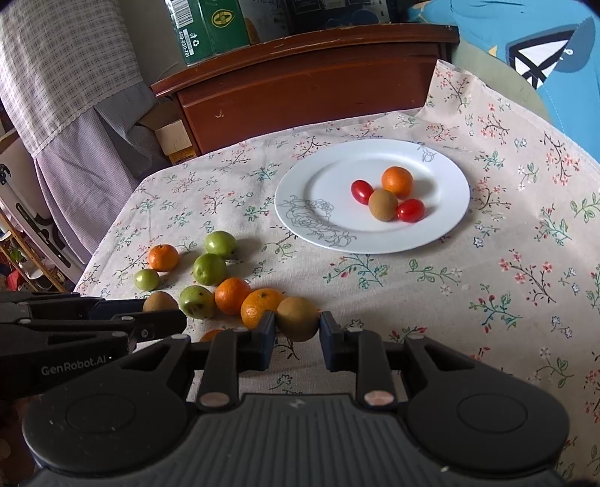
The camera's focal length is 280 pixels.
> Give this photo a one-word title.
Fruit
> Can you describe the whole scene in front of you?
A black gripper is holding a round brown fruit over a table covered with a floral cloth. Green and orange fruits are grouped on the cloth to the left, and a white plate holds a few more small fruits. Behind the table are a reddish-brown wooden piece of furniture with boxes on top and some blue fabric.
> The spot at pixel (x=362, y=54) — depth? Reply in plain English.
Approximately 33.2 cm.
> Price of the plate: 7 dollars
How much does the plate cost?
7 dollars
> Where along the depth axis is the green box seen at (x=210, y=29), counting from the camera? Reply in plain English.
Looks like 29.8 cm.
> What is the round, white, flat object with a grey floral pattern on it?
A plate
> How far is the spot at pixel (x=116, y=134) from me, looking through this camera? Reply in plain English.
About 49.5 cm from the camera.
